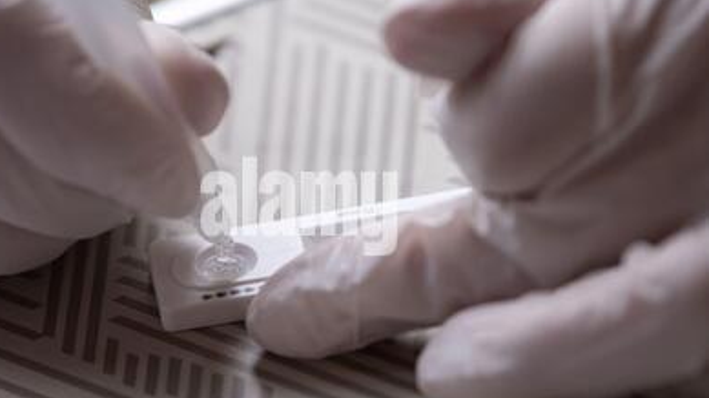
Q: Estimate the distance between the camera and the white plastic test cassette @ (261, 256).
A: About 12.6 inches
